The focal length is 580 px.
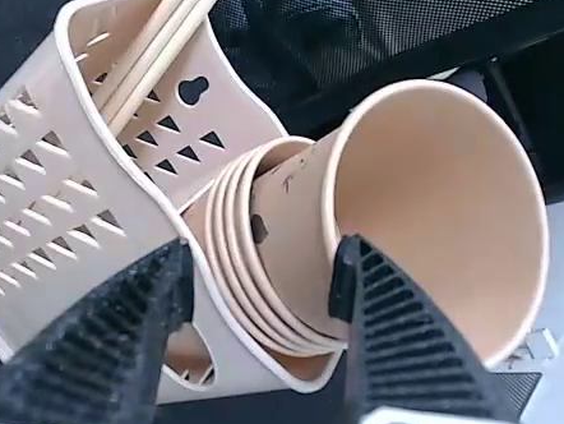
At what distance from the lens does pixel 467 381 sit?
0.310ft

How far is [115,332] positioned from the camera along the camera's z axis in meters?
0.102

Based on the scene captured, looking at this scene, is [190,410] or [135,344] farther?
[190,410]

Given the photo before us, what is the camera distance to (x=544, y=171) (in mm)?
1273

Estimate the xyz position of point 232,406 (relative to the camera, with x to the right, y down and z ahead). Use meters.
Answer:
(-0.030, 0.116, 0.358)

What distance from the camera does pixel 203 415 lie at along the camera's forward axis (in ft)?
1.130

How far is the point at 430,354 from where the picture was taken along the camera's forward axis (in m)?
0.099

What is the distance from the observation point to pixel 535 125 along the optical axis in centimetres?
124.2

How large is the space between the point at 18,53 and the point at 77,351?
28.1cm

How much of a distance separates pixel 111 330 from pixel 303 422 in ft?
1.021

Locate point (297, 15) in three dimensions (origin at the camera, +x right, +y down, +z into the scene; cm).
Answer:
(1.8, -21.3, 61.8)

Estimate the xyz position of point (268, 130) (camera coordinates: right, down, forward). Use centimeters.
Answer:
(-0.6, -3.4, 23.9)

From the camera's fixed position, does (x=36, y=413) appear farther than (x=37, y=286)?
No

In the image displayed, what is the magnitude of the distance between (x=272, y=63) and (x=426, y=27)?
20.0cm

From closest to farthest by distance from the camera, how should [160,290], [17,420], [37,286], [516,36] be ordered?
[17,420] → [160,290] → [37,286] → [516,36]

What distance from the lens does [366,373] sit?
94 millimetres

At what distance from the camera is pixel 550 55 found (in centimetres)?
114.8

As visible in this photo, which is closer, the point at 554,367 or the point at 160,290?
the point at 160,290

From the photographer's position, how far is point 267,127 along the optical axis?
0.783ft

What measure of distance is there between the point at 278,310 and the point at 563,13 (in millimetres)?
380

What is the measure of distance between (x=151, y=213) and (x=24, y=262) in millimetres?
86

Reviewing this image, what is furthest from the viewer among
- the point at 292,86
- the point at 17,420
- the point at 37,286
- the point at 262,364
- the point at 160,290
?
the point at 292,86

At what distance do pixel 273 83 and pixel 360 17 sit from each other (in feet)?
0.463
